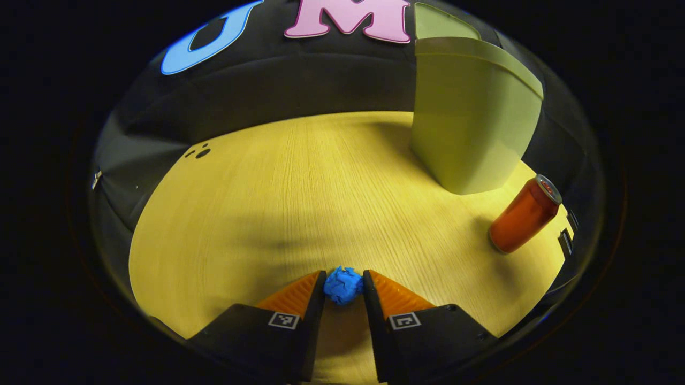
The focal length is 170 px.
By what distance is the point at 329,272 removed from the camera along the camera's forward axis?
0.16 metres

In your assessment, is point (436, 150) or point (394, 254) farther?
point (436, 150)

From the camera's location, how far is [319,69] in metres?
0.33

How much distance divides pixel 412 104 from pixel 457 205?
0.47 meters

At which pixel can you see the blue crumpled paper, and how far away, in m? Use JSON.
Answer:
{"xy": [343, 285], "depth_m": 0.120}

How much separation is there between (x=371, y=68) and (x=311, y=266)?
0.54 metres

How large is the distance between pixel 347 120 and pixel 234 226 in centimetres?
42.4

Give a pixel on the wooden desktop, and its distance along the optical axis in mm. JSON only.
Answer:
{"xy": [299, 203], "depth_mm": 230}

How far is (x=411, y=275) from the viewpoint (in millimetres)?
154

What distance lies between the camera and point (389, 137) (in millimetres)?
379

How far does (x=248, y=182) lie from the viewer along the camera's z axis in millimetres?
265

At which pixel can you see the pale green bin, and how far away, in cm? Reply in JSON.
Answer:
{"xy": [471, 133], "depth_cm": 16.1}

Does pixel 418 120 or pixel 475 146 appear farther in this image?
pixel 418 120

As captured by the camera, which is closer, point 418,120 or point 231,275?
point 231,275

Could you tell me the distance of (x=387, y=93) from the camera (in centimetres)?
43.6

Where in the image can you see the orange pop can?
(524, 214)

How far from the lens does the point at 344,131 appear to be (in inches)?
15.69

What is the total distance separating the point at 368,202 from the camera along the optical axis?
0.23m

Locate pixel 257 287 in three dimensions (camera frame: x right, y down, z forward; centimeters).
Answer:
(-9.1, 10.9, 14.2)

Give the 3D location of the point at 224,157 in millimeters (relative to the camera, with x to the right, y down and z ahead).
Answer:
(-288, -109, 335)

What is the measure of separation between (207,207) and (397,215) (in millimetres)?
301
